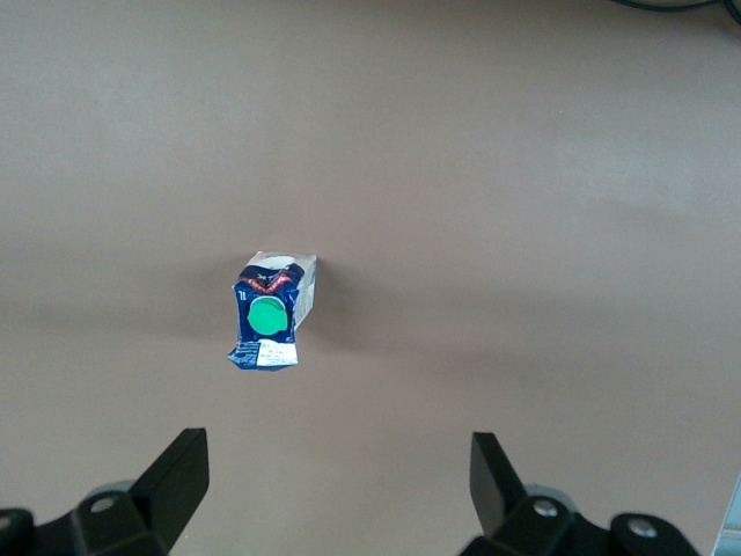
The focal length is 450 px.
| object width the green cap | 0.035 metres. |
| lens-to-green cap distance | 0.398 metres. |
